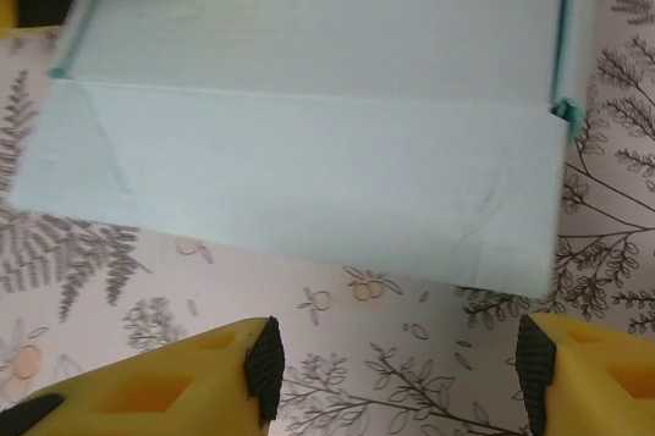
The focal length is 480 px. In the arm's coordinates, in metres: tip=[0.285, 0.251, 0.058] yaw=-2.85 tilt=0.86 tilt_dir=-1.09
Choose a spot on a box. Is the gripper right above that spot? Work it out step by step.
Box: at (331, 83)
Going straight down, the gripper lands at: (434, 342)
Offset right in the image ≈ -0.017 m
Offset up in the image ≈ 0.061 m
Image right, in the arm's axes = (cos(yaw), sin(yaw)) = (cos(-2.85), sin(-2.85)) = (-0.958, -0.287)
Image up, in the arm's axes = (-sin(yaw), cos(yaw)) = (0.287, -0.958)
Move = offset right · image right + offset up · image up = -0.017 · (-0.958, -0.287) + 0.061 · (0.287, -0.958) = (0.034, -0.054) m
Goal = tip + move = (0.285, 0.251) + (0.034, -0.054) = (0.319, 0.197) m
Distance to move = √(0.034² + (-0.054)²) = 0.064 m
Lined up (within 0.02 m)? 0.064 ≥ 0.02, so no
